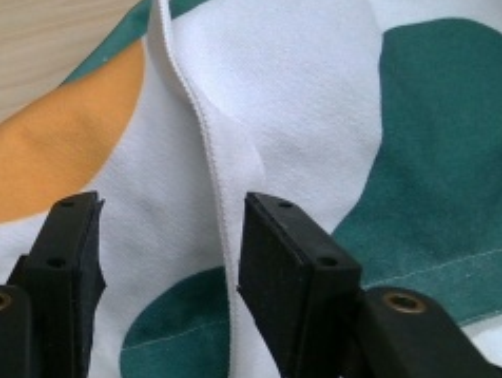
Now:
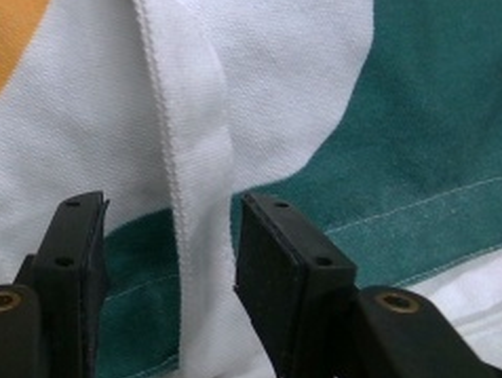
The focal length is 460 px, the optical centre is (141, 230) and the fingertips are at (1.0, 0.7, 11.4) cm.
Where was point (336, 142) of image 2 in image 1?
[356, 216]
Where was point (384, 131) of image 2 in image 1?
[398, 208]
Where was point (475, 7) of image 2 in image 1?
[472, 108]
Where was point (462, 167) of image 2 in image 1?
[473, 238]
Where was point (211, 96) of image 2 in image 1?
[254, 183]
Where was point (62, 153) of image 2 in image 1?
[139, 222]
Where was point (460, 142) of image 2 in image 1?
[468, 217]
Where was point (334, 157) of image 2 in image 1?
[355, 228]
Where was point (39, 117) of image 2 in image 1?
[122, 195]
